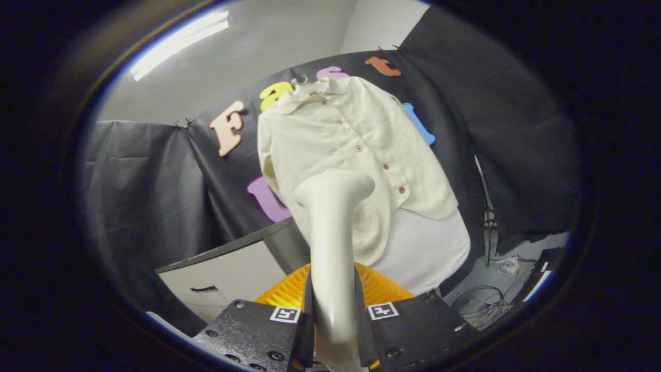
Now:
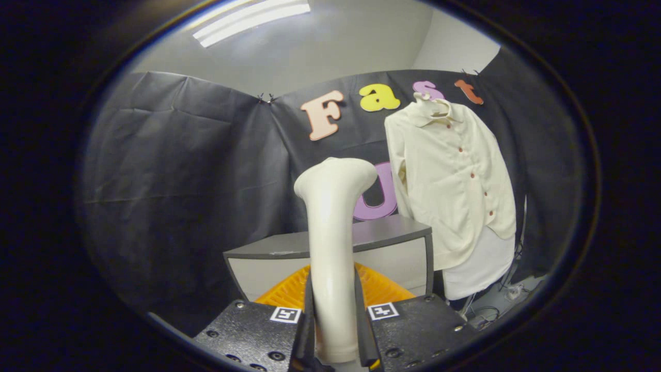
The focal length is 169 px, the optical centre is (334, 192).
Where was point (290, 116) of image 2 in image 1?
[203, 136]
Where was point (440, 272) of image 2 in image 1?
hidden
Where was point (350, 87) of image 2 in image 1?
[253, 93]
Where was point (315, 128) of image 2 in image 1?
[222, 143]
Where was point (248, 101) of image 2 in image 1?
[164, 131]
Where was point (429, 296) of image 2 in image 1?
on the gripper
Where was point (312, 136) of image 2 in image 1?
[220, 152]
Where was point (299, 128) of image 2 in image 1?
[211, 147]
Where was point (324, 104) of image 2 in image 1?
[228, 117]
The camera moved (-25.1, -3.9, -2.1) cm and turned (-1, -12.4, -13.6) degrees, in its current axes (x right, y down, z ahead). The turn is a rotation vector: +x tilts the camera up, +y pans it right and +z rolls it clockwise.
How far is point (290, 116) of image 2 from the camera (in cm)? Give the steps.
In image 1: (203, 136)
Lens distortion: too large to triangulate
Estimated depth ≈ 92.2 cm
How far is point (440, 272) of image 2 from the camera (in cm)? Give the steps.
In image 1: hidden, so can't triangulate
Estimated depth ≈ 38.2 cm
